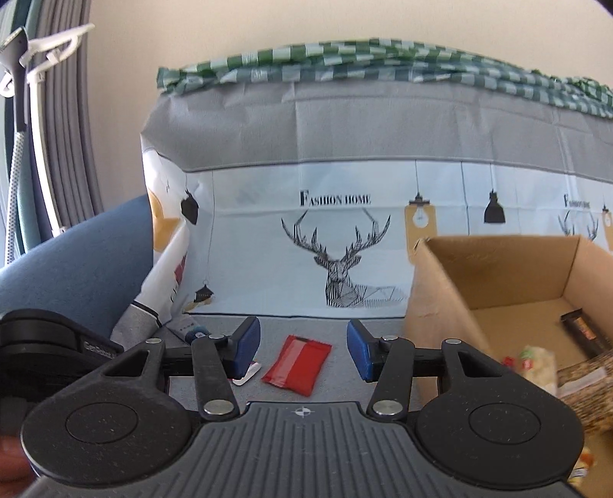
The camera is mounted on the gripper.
Operator: Depth of the spot at pixel [391, 101] from the viewer, in centimetres?
Robot: It's 47.0 centimeters away.
Operator: What's the range from the camera to the spot at pixel [194, 269], in centimetres?
Robot: 47.9 centimeters, roughly.
Operator: Distance of the spot at pixel [391, 101] relative to the spot at pixel [262, 183], in centimetres?
Robot: Somewhere around 29.5 centimeters.
Operator: How far does the spot at pixel [398, 257] lie from the point of view of this shot, in centimetres?
Robot: About 48.2 centimeters.
